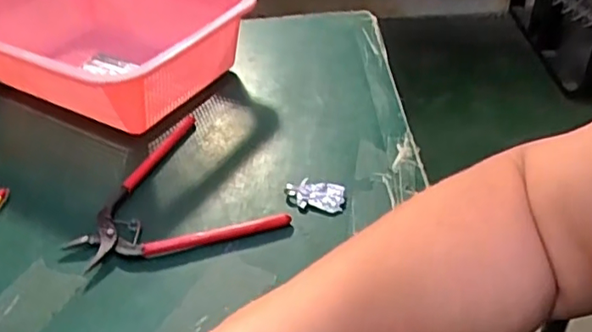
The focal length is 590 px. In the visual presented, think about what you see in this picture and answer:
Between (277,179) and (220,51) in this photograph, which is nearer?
(277,179)

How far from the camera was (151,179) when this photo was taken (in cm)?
45.4

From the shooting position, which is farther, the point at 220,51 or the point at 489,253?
the point at 220,51

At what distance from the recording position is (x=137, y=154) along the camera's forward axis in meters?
0.48

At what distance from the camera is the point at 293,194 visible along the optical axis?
422 millimetres

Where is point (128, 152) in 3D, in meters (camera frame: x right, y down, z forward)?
(-0.136, -0.011, 0.476)

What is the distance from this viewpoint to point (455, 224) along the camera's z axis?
298 mm

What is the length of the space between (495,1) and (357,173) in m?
2.34

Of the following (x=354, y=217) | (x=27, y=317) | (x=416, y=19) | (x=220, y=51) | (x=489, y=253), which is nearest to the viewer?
(x=489, y=253)

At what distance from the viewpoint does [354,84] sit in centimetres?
53.3

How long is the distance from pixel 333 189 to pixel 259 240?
0.07m

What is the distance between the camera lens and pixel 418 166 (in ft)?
1.47

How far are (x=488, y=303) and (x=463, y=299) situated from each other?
1.4 centimetres

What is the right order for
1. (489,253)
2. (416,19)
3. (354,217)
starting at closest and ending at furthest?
1. (489,253)
2. (354,217)
3. (416,19)

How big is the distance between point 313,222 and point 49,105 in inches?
11.31

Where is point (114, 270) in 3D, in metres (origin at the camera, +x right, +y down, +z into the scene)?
(-0.118, 0.068, 0.380)

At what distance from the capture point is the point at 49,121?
52.6 cm

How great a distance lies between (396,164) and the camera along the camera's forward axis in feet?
1.49

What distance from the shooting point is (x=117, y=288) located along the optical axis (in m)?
0.37

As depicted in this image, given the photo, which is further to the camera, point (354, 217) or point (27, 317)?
point (354, 217)

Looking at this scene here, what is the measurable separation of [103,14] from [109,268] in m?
0.35

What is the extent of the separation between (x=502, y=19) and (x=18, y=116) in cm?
253.0

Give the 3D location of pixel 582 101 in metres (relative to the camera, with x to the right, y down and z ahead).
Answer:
(0.911, -0.207, 1.864)
